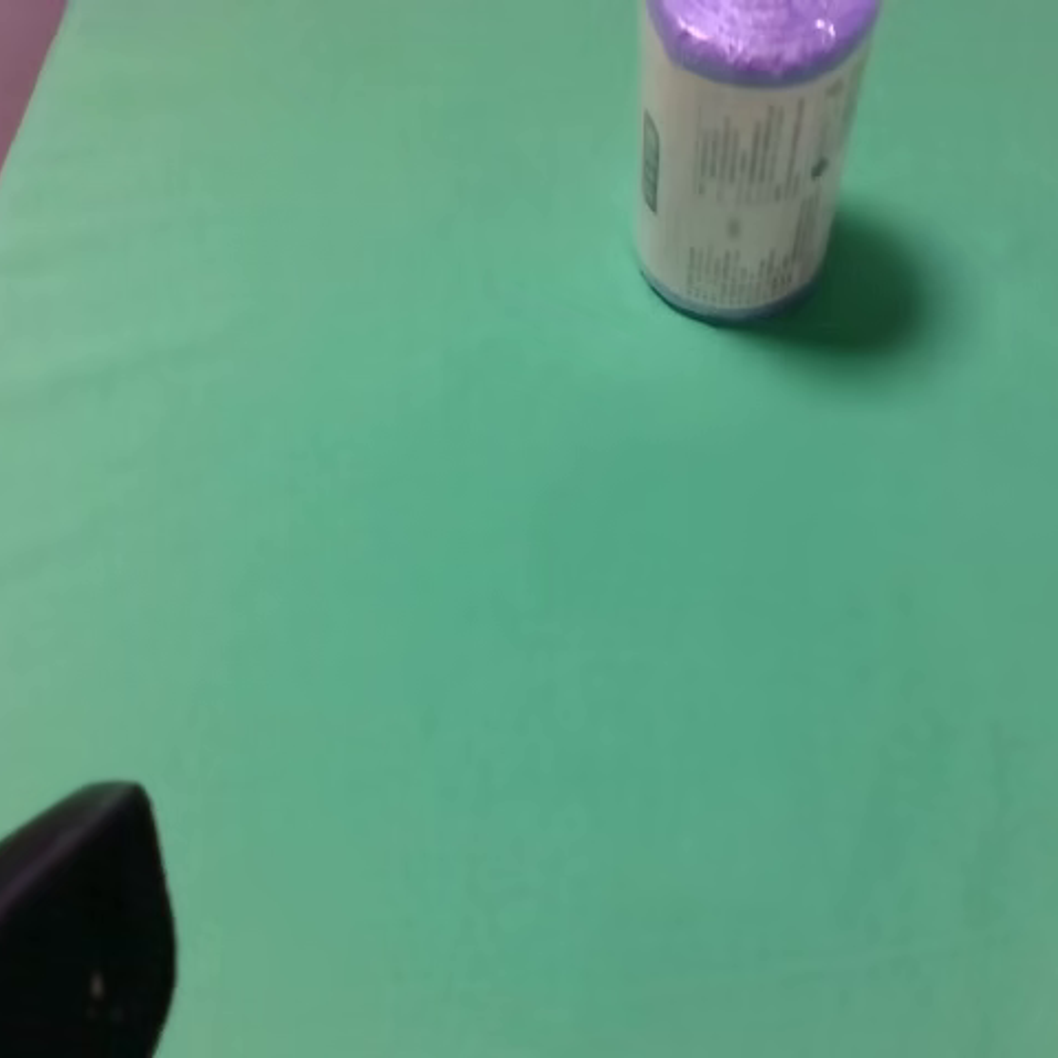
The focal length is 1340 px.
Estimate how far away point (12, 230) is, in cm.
45.5
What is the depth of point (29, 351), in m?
0.43
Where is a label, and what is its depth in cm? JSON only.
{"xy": [741, 159], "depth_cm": 37.8}
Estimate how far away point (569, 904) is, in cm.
35.7
